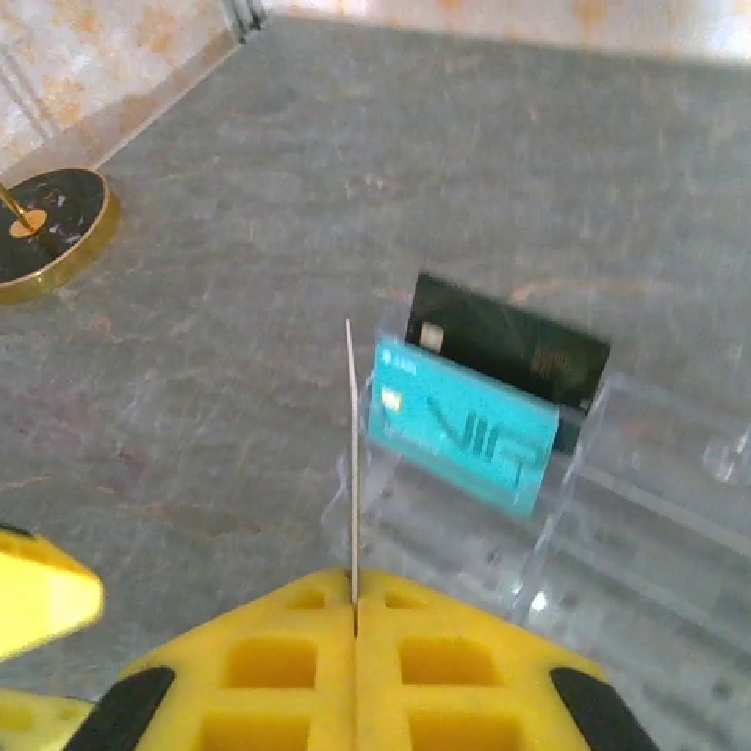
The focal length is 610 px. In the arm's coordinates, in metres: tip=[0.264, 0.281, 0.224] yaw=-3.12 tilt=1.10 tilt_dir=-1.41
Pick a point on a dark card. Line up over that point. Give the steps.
Dark card: at (510, 357)
Where the gripper would land: (494, 735)
Error right in the image ≈ 0.032 m
Error up in the image ≈ 0.128 m
Image right, in the arm's axes = (cos(yaw), sin(yaw)) = (cos(-3.12), sin(-3.12)) = (-1.000, -0.022)
Image up, in the arm's axes = (-sin(yaw), cos(yaw)) = (0.022, -1.000)
Move = error right * image right + error up * image up = 0.032 * (-1.000, -0.022) + 0.128 * (0.022, -1.000) = (-0.029, -0.129) m
New position = tip + move = (0.264, 0.281) + (-0.029, -0.129) = (0.235, 0.152) m
Length of the move = sqrt((-0.029)^2 + (-0.129)^2) = 0.132 m
Already lined up (within 0.02 m)? 0.132 >= 0.02, so no
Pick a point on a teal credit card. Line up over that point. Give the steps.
Teal credit card: at (463, 427)
Where the gripper would land: (494, 735)
Error right in the image ≈ 0.007 m (measured parallel to the ground, though from here the point appears left of the landing spot)
Error up in the image ≈ 0.110 m
Image right, in the arm's axes = (cos(yaw), sin(yaw)) = (cos(-3.12), sin(-3.12)) = (-1.000, -0.022)
Image up, in the arm's axes = (-sin(yaw), cos(yaw)) = (0.022, -1.000)
Move = error right * image right + error up * image up = 0.007 * (-1.000, -0.022) + 0.110 * (0.022, -1.000) = (-0.005, -0.110) m
New position = tip + move = (0.264, 0.281) + (-0.005, -0.110) = (0.259, 0.171) m
Length of the move = sqrt((-0.005)^2 + (-0.110)^2) = 0.110 m
Already lined up (within 0.02 m)? 0.110 >= 0.02, so no
